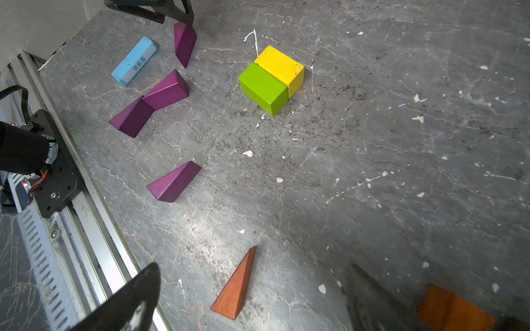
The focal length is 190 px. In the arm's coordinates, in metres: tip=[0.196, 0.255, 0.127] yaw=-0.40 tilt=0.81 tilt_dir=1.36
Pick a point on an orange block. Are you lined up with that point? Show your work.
Orange block: pixel (453, 312)
Where the gripper would land if it went straight down: (277, 251)
Gap right in the image ≈ 0.134 m
Gap up in the image ≈ -0.035 m
Image right, in the arm's axes = (cos(yaw), sin(yaw)) = (cos(-0.40), sin(-0.40)) = (0.921, -0.389)
Image up, in the arm's axes = (-sin(yaw), cos(yaw)) = (0.389, 0.921)
Move = gap right × image right + gap up × image up = 0.134 × (0.921, -0.389) + (-0.035) × (0.389, 0.921) = (0.110, -0.084) m
New position = tip + move = (0.196, 0.255) + (0.110, -0.084) = (0.306, 0.171) m
Distance to move = √(0.110² + (-0.084)²) = 0.138 m
Lined up (within 0.02 m)? 0.138 ≥ 0.02, so no
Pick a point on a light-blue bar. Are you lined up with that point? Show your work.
Light-blue bar: pixel (134, 61)
Where the gripper would land if it went straight down: (277, 251)
Gap right in the image ≈ -0.229 m
Gap up in the image ≈ 0.272 m
Image right, in the arm's axes = (cos(yaw), sin(yaw)) = (cos(-0.40), sin(-0.40)) = (0.921, -0.389)
Image up, in the arm's axes = (-sin(yaw), cos(yaw)) = (0.389, 0.921)
Move = gap right × image right + gap up × image up = -0.229 × (0.921, -0.389) + 0.272 × (0.389, 0.921) = (-0.105, 0.340) m
New position = tip + move = (0.196, 0.255) + (-0.105, 0.340) = (0.091, 0.595) m
Distance to move = √((-0.105)² + 0.340²) = 0.356 m
Lined up (within 0.02 m)? 0.356 ≥ 0.02, so no
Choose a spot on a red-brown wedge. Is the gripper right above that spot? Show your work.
Red-brown wedge: pixel (236, 286)
Where the gripper would land if it went straight down: (277, 251)
Gap right in the image ≈ -0.036 m
Gap up in the image ≈ -0.027 m
Image right, in the arm's axes = (cos(yaw), sin(yaw)) = (cos(-0.40), sin(-0.40)) = (0.921, -0.389)
Image up, in the arm's axes = (-sin(yaw), cos(yaw)) = (0.389, 0.921)
Move = gap right × image right + gap up × image up = -0.036 × (0.921, -0.389) + (-0.027) × (0.389, 0.921) = (-0.044, -0.011) m
New position = tip + move = (0.196, 0.255) + (-0.044, -0.011) = (0.152, 0.244) m
Distance to move = √((-0.044)² + (-0.011)²) = 0.045 m
Lined up (within 0.02 m)? 0.045 ≥ 0.02, so no
